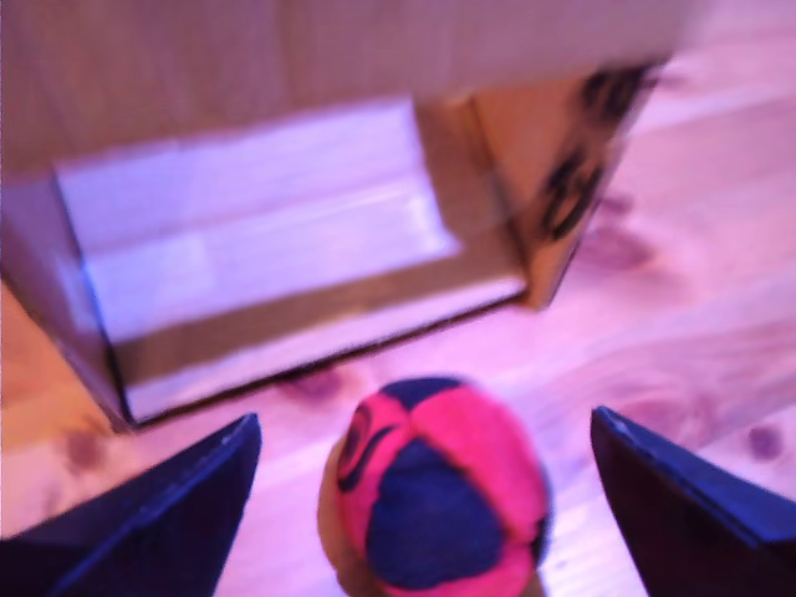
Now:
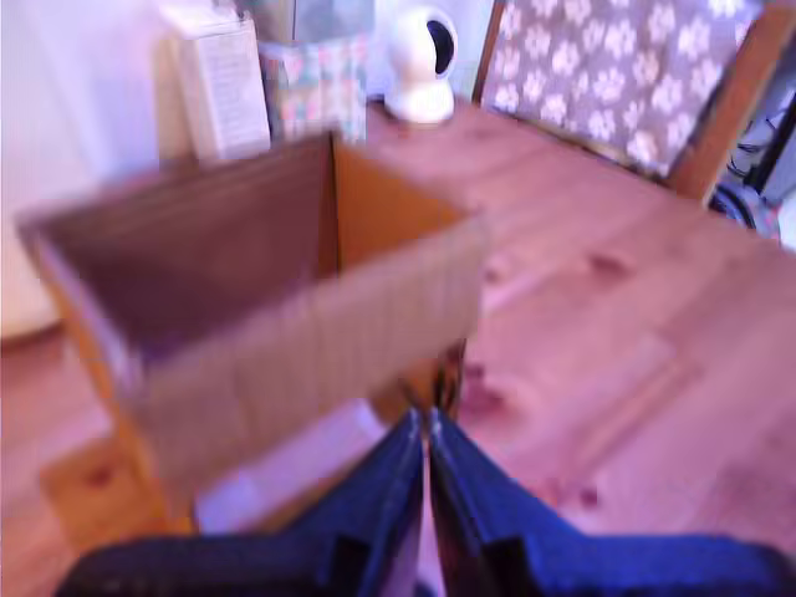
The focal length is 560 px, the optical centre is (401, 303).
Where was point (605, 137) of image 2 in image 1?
out of view
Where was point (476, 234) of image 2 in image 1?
out of view
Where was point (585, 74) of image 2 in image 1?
out of view
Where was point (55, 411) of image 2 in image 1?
out of view
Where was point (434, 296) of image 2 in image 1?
out of view
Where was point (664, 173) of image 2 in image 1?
out of view
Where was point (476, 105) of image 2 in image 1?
out of view
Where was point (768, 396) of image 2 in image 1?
out of view
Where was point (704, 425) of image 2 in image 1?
out of view
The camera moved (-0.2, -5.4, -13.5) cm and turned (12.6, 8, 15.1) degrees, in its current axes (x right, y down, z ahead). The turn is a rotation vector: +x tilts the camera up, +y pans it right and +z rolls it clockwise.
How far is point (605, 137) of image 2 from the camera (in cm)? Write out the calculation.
Match in image 1: out of view, so can't triangulate
Depth ≈ 63.8 cm
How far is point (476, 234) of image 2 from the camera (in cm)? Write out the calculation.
Match in image 1: out of view, so can't triangulate
Depth ≈ 22.0 cm
